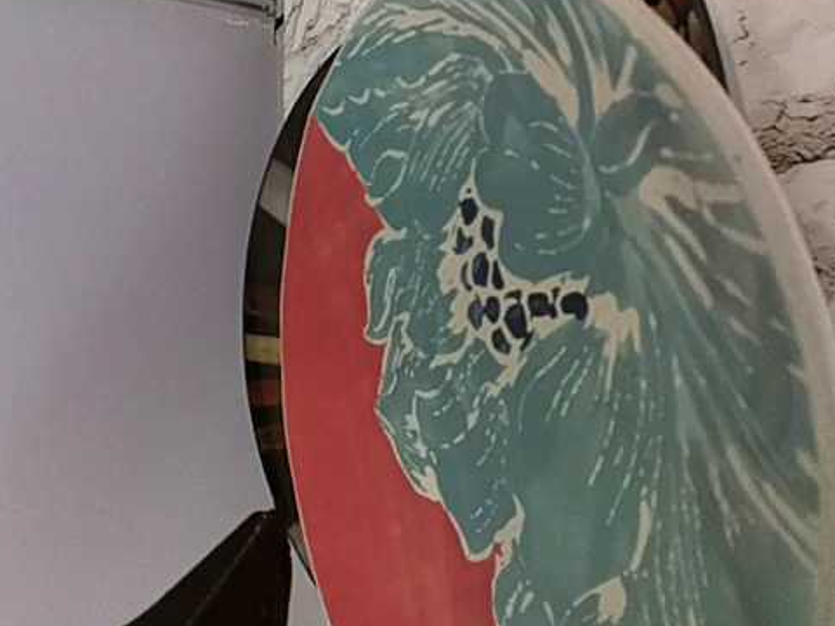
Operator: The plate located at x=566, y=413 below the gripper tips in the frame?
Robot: No.
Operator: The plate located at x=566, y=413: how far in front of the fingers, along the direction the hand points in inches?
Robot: 1.3 inches.
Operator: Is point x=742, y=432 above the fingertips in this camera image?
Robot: Yes.
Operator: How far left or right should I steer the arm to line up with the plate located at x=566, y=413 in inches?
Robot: 0.8 inches to the right.
